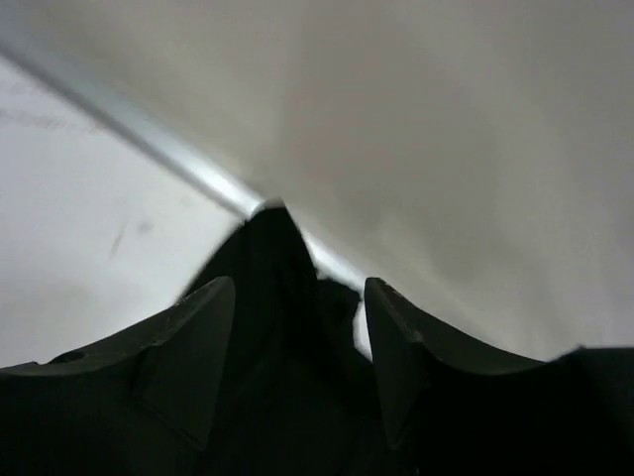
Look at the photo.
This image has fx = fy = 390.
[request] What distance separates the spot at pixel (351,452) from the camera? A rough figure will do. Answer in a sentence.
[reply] Its depth is about 0.35 meters.
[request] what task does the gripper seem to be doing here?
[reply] It seems to be handling or reaching for a dark, soft-looking item, though the exact task isn't clear.
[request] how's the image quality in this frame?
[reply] It's blurry, and the dark areas at the bottom have lost most of their detail.
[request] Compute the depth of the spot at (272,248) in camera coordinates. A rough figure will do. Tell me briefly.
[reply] 0.32 meters or so.
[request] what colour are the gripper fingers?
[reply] black
